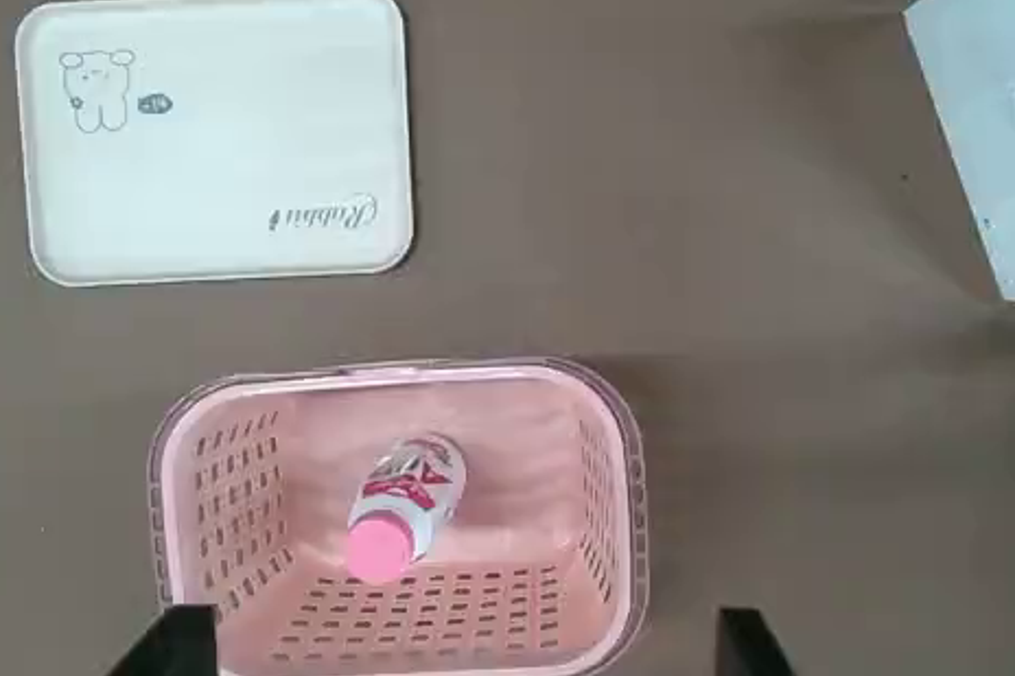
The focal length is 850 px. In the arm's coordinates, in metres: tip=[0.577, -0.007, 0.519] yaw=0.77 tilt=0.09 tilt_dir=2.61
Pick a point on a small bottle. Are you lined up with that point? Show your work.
Small bottle: at (410, 495)
Where the gripper would land: (534, 380)
Error right in the image ≈ -0.073 m
Error up in the image ≈ -0.056 m
Image right, in the arm's axes = (cos(yaw), sin(yaw)) = (cos(0.77), sin(0.77)) = (0.718, 0.696)
Image up, in the arm's axes = (-sin(yaw), cos(yaw)) = (-0.696, 0.718)
Move = error right · image right + error up · image up = -0.073 · (0.718, 0.696) + (-0.056) · (-0.696, 0.718) = (-0.013, -0.091) m
Target = tip + move = (0.577, -0.007) + (-0.013, -0.091) = (0.564, -0.098) m
Distance to move = √((-0.013)² + (-0.091)²) = 0.092 m
Lined up (within 0.02 m)? 0.092 ≥ 0.02, so no
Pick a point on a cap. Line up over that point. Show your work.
Cap: at (379, 539)
Where the gripper would land: (534, 380)
Error right in the image ≈ -0.084 m
Error up in the image ≈ -0.072 m
Image right, in the arm's axes = (cos(yaw), sin(yaw)) = (cos(0.77), sin(0.77)) = (0.718, 0.696)
Image up, in the arm's axes = (-sin(yaw), cos(yaw)) = (-0.696, 0.718)
Move = error right · image right + error up · image up = -0.084 · (0.718, 0.696) + (-0.072) · (-0.696, 0.718) = (-0.010, -0.110) m
Target = tip + move = (0.577, -0.007) + (-0.010, -0.110) = (0.567, -0.117) m
Distance to move = √((-0.010)² + (-0.110)²) = 0.110 m
Lined up before moving (within 0.02 m)? 0.110 ≥ 0.02, so no
